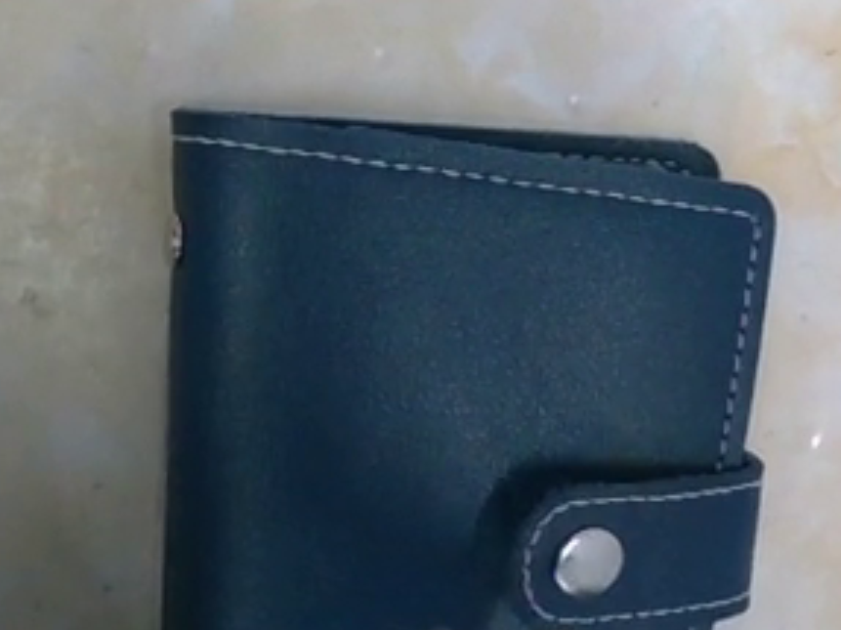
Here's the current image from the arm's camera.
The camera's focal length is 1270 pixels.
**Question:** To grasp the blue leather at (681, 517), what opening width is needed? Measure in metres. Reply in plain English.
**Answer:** Measured across, the blue leather at (681, 517) comes to 0.020 metres.

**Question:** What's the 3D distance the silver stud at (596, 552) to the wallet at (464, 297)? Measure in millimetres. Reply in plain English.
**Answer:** The 3D distance between the silver stud at (596, 552) and the wallet at (464, 297) comes to 38 millimetres.

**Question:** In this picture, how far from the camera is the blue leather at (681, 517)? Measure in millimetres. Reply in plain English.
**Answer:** The blue leather at (681, 517) has a depth from the camera of 172 millimetres.

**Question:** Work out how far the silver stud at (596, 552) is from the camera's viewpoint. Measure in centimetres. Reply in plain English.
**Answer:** From where the picture was taken, the silver stud at (596, 552) is about 16.8 centimetres away.

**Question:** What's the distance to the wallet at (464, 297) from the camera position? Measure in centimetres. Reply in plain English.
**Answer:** From the lens, the wallet at (464, 297) is about 16.2 centimetres away.

